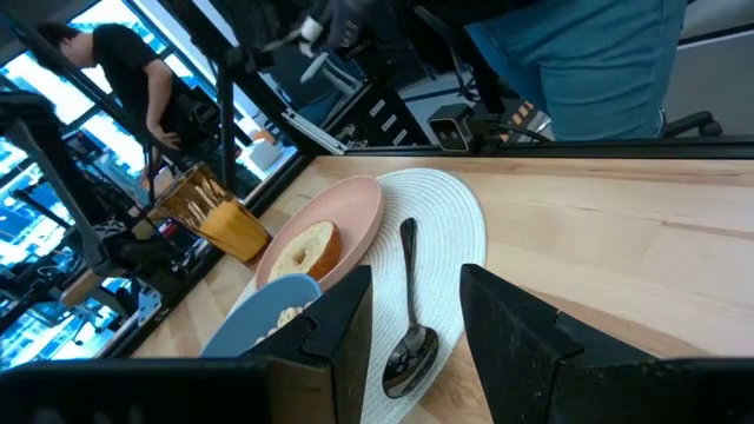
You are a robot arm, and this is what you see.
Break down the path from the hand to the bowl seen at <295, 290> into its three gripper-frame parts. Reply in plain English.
8.5 centimetres to the left, 11.9 centimetres down and 19.4 centimetres forward in the hand's frame.
